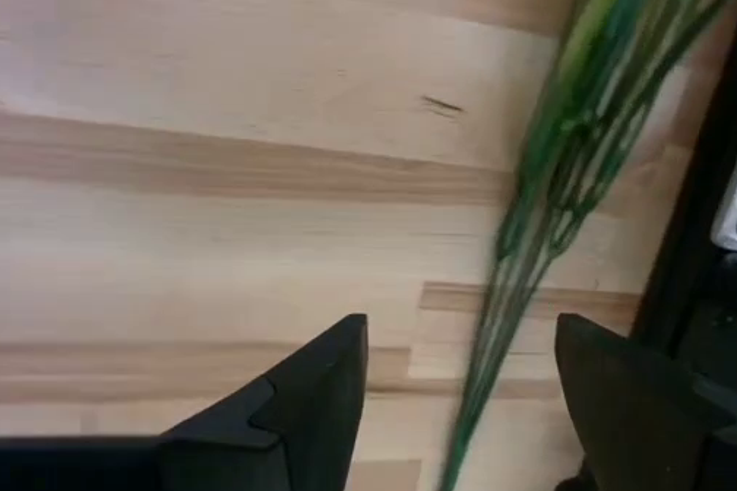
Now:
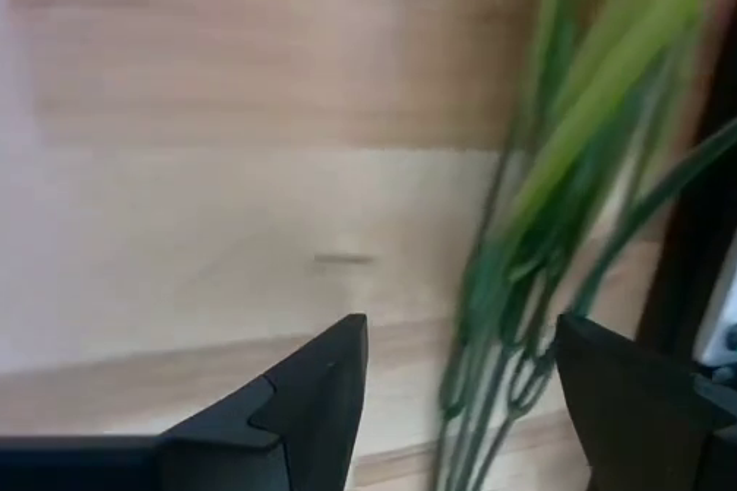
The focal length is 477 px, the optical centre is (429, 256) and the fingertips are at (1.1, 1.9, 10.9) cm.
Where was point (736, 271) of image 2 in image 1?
out of view
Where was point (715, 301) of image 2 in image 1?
[731, 187]
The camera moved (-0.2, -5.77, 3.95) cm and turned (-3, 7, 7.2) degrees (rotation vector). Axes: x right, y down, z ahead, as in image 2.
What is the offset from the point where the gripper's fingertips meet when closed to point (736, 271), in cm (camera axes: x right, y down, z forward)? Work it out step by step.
Match in image 1: out of view, so can't triangulate
Estimated depth ≈ 13.1 cm
Right of the camera = (x - centre x) × depth / focal length = (736 - 429) × 13.1 / 477 = 8.4 cm
Down from the camera = (y - centre y) × depth / focal length = (271 - 256) × 13.1 / 477 = 0.4 cm
From the fingertips = (right, down, depth) - fingertips = (8.4, 0.4, 13.1) - (1.1, 1.9, 10.9) = (7.3, -1.5, 2.2) cm
Between the fingers? no
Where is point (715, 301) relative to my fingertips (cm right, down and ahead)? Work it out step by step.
Match in image 1: (731, 187)
Lens distortion: small
Without the rotation = (731, 187) rotated by (3, -7, -7.2) degrees = (646, 135)
Disparity in y = 135 - 301 = -166 px
Pixels from centre = 135 - 256 = -121 px
Depth = (focal length × move down - pixels from centre × move ahead) / disparity = (477 × (-5.77) - (-121) × 3.95) / (-166) = (-2752.29 - (-477.95)) / (-166) = -2274.34 / (-166) = 13.7 cm
Right of the camera = (x - centre x) × depth / focal length = (715 - 429) × 13.7 / 477 = 8.2 cm
Down from the camera = (y - centre y) × depth / focal length = (301 - 256) × 13.7 / 477 = 1.3 cm
From the fingertips = (right, down, depth) - fingertips = (8.2, 1.3, 13.7) - (1.1, 1.9, 10.9) = (7.1, -0.6, 2.8) cm
Between the fingers? no
